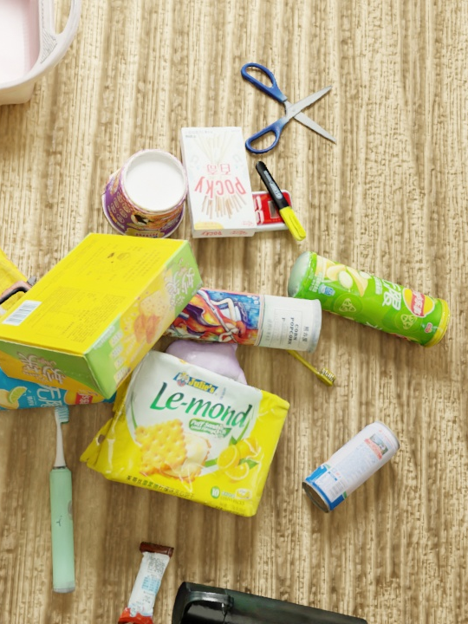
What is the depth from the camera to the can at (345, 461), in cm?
105.4
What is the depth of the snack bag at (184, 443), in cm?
97.4
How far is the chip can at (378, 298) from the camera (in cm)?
108.7
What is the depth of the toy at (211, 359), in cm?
103.4
